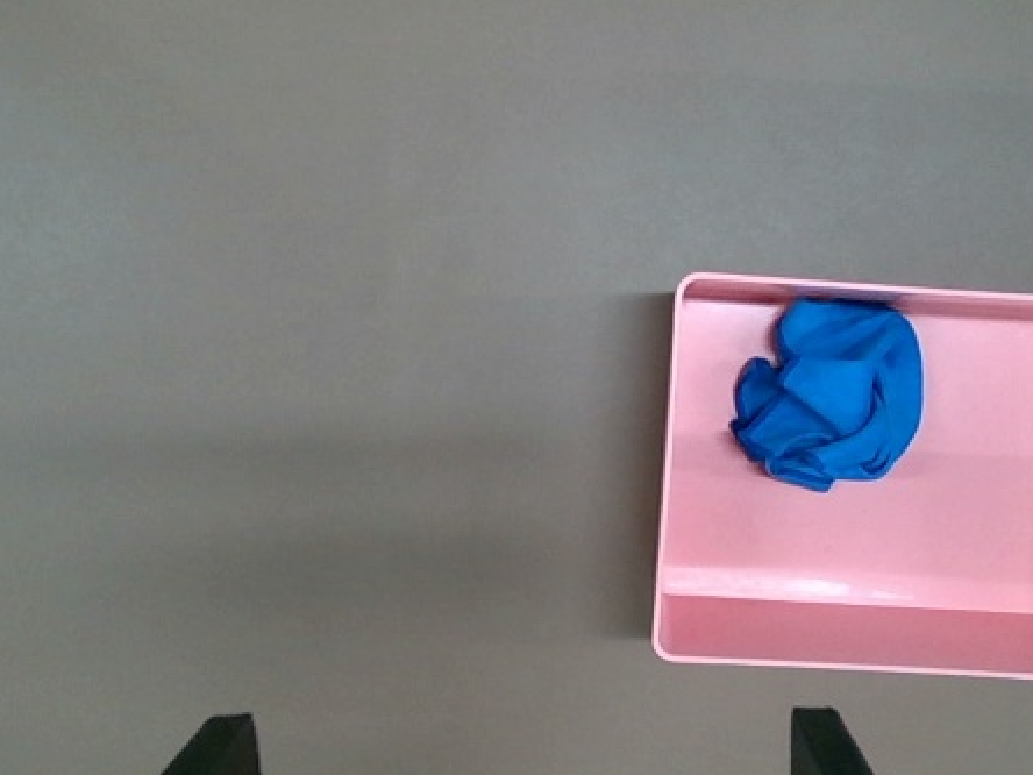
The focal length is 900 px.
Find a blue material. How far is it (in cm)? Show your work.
Pixel: (829, 417)
Edge pixels: (738, 385), (921, 405)
Size in pixels = sqrt((921 - 738)**2 + (405 - 385)**2) = 184 px
True size ~ 12.7 cm
Depth = focal length * true size / size in pixels = 900 * 12.7 / 184 = 62.1 cm
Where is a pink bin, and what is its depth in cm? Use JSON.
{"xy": [1010, 552], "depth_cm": 66.2}
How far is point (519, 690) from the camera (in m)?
0.675
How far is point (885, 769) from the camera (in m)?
0.681
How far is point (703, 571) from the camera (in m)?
0.665
